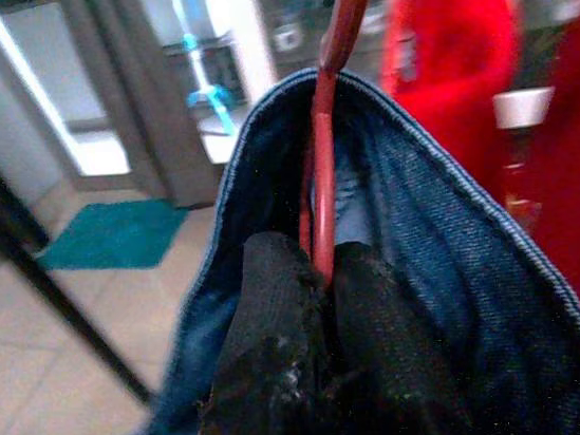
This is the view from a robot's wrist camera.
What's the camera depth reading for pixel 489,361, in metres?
Roughly 0.090 meters.
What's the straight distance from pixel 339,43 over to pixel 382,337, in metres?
Roughly 0.060 meters.
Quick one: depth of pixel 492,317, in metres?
Roughly 0.089 meters.
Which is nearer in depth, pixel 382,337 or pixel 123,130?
Pixel 382,337.
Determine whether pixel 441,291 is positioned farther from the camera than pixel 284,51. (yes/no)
No.
